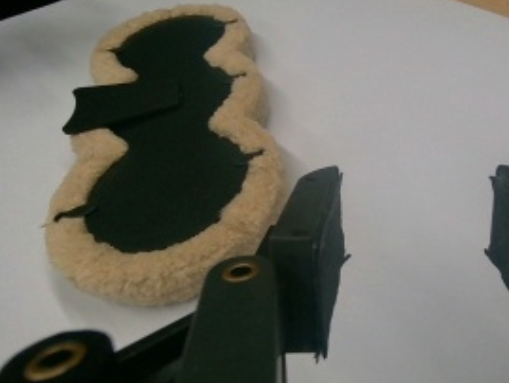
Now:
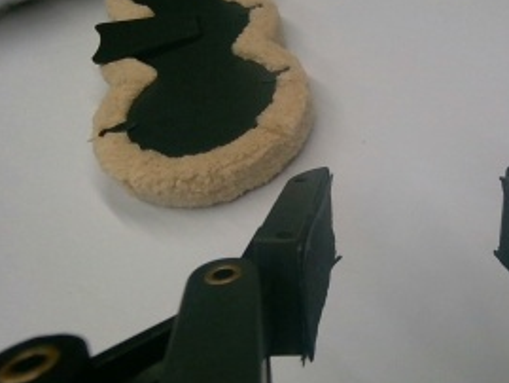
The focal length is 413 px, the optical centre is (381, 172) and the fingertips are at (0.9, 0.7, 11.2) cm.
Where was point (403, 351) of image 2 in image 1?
out of view
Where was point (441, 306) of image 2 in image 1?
out of view
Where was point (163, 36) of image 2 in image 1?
[141, 105]
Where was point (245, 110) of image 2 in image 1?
[210, 200]
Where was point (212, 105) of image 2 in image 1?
[178, 190]
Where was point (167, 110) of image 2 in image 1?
[130, 194]
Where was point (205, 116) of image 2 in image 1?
[168, 204]
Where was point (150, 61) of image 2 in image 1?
[122, 133]
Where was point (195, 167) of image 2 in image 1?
[147, 269]
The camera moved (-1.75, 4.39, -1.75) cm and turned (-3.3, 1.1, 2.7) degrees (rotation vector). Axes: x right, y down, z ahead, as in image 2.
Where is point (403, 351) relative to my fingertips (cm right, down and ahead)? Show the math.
Same point in image 1: out of view, so can't triangulate
Estimated depth ≈ 18.4 cm
Right of the camera = (x - centre x) · depth / focal length = (403 - 381) · 18.4 / 413 = 1.0 cm
Down from the camera = (y - centre y) · depth / focal length = (351 - 172) · 18.4 / 413 = 8.0 cm
From the fingertips = (right, down, depth) - fingertips = (1.0, 8.0, 18.4) - (0.9, 0.7, 11.2) = (0.1, 7.3, 7.2) cm
If I closed now, would that point be between the fingertips? no
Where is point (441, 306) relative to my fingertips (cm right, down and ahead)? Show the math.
Same point in image 1: out of view, so can't triangulate
Estimated depth ≈ 19.7 cm
Right of the camera = (x - centre x) · depth / focal length = (441 - 381) · 19.7 / 413 = 2.9 cm
Down from the camera = (y - centre y) · depth / focal length = (306 - 172) · 19.7 / 413 = 6.4 cm
From the fingertips = (right, down, depth) - fingertips = (2.9, 6.4, 19.7) - (0.9, 0.7, 11.2) = (2.0, 5.7, 8.5) cm
If I closed now, would that point be between the fingertips? no
